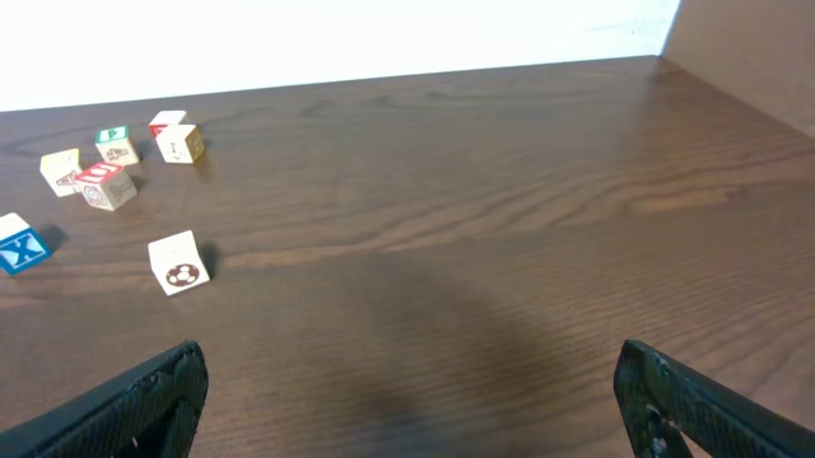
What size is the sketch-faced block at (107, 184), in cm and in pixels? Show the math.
True size ~ 4.0 cm
Edge pixels: (85, 199), (125, 173)
Size in the image = sqrt((125 - 85)**2 + (199 - 173)**2) = 48 px
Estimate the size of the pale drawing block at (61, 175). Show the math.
True size ~ 3.8 cm
Edge pixels: (57, 153), (66, 194)
Size in the image = sqrt((66 - 57)**2 + (194 - 153)**2) = 42 px
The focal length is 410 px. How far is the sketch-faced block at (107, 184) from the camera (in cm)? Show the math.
Depth = focal length * true size / size in the image = 410 * 4.0 / 48 = 34.2 cm
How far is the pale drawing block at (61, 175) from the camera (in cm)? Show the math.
Depth = focal length * true size / size in the image = 410 * 3.8 / 42 = 37.1 cm
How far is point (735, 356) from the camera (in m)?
0.26
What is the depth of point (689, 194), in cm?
38.3
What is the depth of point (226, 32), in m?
0.51
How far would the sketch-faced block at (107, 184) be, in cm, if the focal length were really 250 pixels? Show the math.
Depth = focal length * true size / size in the image = 250 * 4.0 / 48 = 20.8 cm
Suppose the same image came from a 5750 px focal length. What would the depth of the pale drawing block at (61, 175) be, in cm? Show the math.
Depth = focal length * true size / size in the image = 5750 * 3.8 / 42 = 520.2 cm
